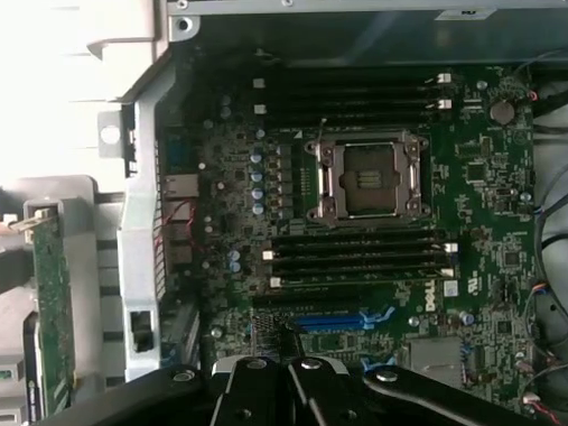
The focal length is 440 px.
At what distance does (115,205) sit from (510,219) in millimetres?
333

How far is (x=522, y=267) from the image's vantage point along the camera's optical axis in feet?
1.268

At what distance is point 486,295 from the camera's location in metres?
0.385

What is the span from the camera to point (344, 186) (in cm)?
36.2

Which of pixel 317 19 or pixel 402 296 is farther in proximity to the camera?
pixel 402 296

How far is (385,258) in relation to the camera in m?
0.368

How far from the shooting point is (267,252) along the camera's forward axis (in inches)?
13.51

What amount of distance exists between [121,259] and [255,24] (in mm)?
139

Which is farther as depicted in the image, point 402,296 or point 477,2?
point 402,296

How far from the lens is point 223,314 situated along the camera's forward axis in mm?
363

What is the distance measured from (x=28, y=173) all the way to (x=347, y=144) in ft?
0.880

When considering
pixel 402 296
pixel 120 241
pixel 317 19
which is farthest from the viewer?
pixel 402 296

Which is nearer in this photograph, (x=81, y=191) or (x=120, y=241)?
(x=120, y=241)

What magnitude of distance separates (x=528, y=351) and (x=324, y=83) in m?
0.286

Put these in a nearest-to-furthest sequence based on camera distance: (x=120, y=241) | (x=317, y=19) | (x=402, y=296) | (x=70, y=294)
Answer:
(x=120, y=241) < (x=317, y=19) < (x=70, y=294) < (x=402, y=296)

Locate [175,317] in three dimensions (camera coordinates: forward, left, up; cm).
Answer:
(29.1, 7.2, -7.0)

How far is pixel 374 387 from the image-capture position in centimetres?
10.1

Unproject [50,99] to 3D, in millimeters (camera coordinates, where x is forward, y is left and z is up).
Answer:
(354, 196, 96)

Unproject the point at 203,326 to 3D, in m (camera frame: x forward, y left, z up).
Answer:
(0.363, 0.067, -0.093)

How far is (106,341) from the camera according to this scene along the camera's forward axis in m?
0.374

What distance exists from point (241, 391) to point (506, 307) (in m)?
0.355

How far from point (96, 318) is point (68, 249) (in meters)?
0.064

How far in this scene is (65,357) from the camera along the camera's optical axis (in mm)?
328
